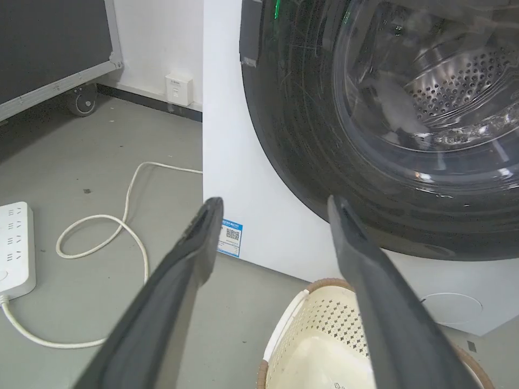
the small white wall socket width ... 4.3 inches
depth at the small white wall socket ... 38.4 inches
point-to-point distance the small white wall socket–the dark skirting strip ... 7.5 inches
